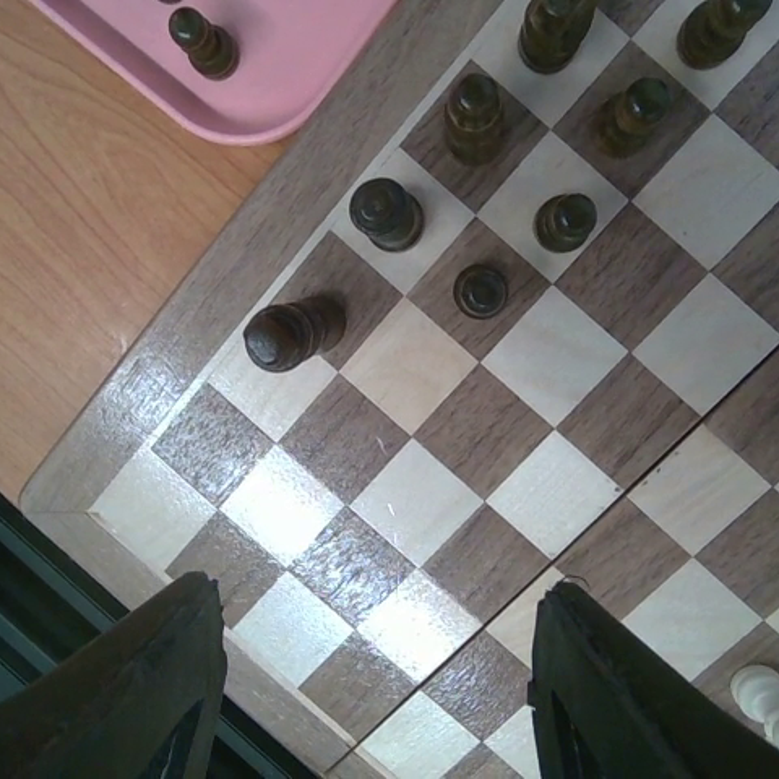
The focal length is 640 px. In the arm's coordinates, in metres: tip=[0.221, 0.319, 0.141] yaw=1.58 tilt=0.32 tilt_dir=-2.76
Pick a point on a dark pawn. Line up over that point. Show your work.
Dark pawn: pixel (284, 333)
Spot straight below the gripper: (427, 450)
Error right in the image ≈ -0.030 m
Error up in the image ≈ 0.038 m
Image right, in the arm's axes = (cos(yaw), sin(yaw)) = (cos(1.58), sin(1.58)) = (-0.009, 1.000)
Image up, in the arm's axes = (-sin(yaw), cos(yaw)) = (-1.000, -0.009)
Move = error right × image right + error up × image up = -0.030 × (-0.009, 1.000) + 0.038 × (-1.000, -0.009) = (-0.038, -0.030) m
Goal = tip + move = (0.221, 0.319) + (-0.038, -0.030) = (0.183, 0.289) m
Distance to move = √((-0.038)² + (-0.030)²) = 0.048 m
Lined up already (within 0.02 m)? 0.048 ≥ 0.02, so no
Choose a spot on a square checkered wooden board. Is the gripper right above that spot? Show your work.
Square checkered wooden board: pixel (662, 430)
Spot straight below the gripper: (427, 450)
Error right in the image ≈ 0.068 m
Error up in the image ≈ 0.008 m
Image right, in the arm's axes = (cos(yaw), sin(yaw)) = (cos(1.58), sin(1.58)) = (-0.009, 1.000)
Image up, in the arm's axes = (-sin(yaw), cos(yaw)) = (-1.000, -0.009)
Move = error right × image right + error up × image up = 0.068 × (-0.009, 1.000) + 0.008 × (-1.000, -0.009) = (-0.009, 0.068) m
Goal = tip + move = (0.221, 0.319) + (-0.009, 0.068) = (0.212, 0.387) m
Distance to move = √((-0.009)² + 0.068²) = 0.069 m
Lined up (within 0.02 m)? 0.069 ≥ 0.02, so no
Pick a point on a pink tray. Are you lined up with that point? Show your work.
Pink tray: pixel (299, 44)
Spot straight below the gripper: (427, 450)
Error right in the image ≈ -0.044 m
Error up in the image ≈ 0.126 m
Image right, in the arm's axes = (cos(yaw), sin(yaw)) = (cos(1.58), sin(1.58)) = (-0.009, 1.000)
Image up, in the arm's axes = (-sin(yaw), cos(yaw)) = (-1.000, -0.009)
Move = error right × image right + error up × image up = -0.044 × (-0.009, 1.000) + 0.126 × (-1.000, -0.009) = (-0.126, -0.045) m
Goal = tip + move = (0.221, 0.319) + (-0.126, -0.045) = (0.095, 0.274) m
Distance to move = √((-0.126)² + (-0.045)²) = 0.134 m
Lined up (within 0.02 m)? 0.134 ≥ 0.02, so no
